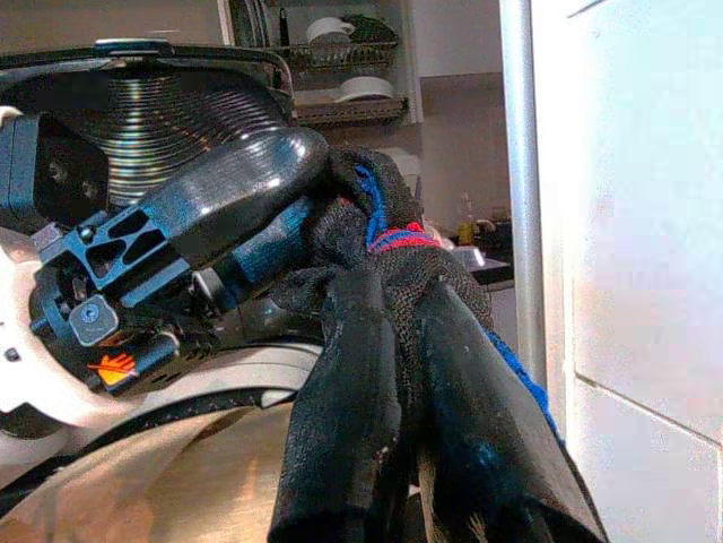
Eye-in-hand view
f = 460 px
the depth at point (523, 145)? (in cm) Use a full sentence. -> Looking through the camera, point (523, 145) is about 34.1 cm away.
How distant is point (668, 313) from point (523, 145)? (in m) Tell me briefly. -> Straight-line distance, point (523, 145) to point (668, 313): 0.152 m.
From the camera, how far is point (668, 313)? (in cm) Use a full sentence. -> The distance from the camera to point (668, 313) is 26.2 cm.
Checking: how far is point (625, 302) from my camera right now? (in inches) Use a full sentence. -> In camera coordinates, point (625, 302) has a depth of 11.4 in.
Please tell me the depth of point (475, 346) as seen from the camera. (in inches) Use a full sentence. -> The range from the camera to point (475, 346) is 2.6 in.
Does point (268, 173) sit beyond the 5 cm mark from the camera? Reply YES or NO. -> YES.
